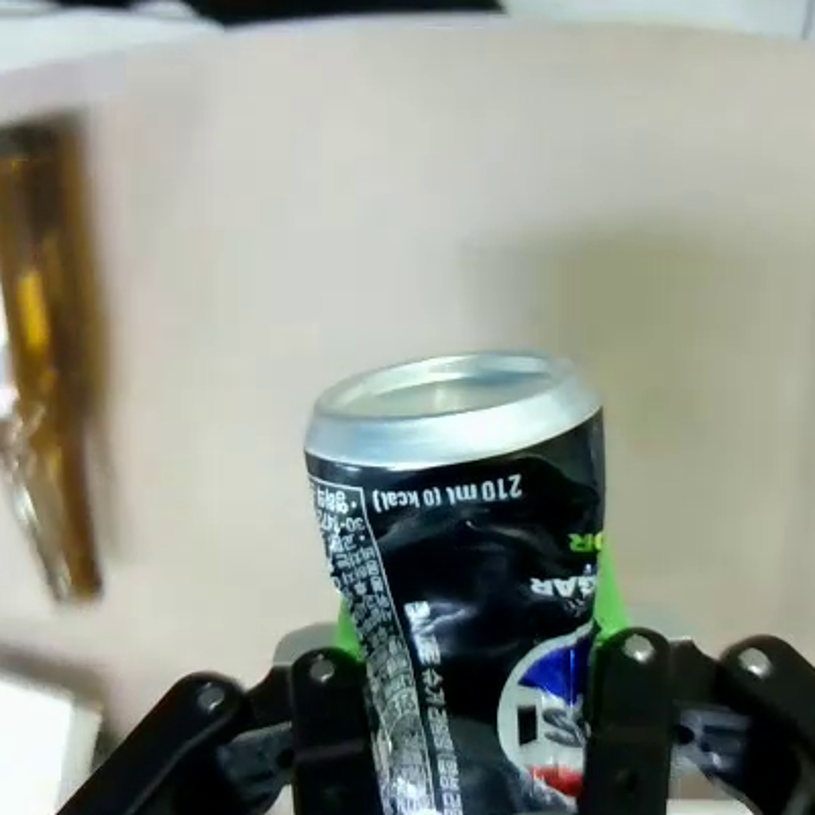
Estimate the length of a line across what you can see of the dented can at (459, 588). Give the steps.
Actual span ≈ 4.0 cm
Opposite edges: (342, 602), (599, 573)
Apparent span = √((599 − 342)² + (602 − 573)²) = 259 px
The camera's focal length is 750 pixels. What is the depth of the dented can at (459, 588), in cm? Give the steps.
Depth = focal length × actual span ÷ apparent span = 750 × 4.0 ÷ 259 = 11.6 cm
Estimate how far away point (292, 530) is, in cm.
28.0
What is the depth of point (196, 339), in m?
0.261
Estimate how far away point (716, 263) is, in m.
0.221
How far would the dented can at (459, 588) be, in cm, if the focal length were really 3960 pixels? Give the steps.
Depth = focal length × actual span ÷ apparent span = 3960 × 4.0 ÷ 259 = 61.2 cm
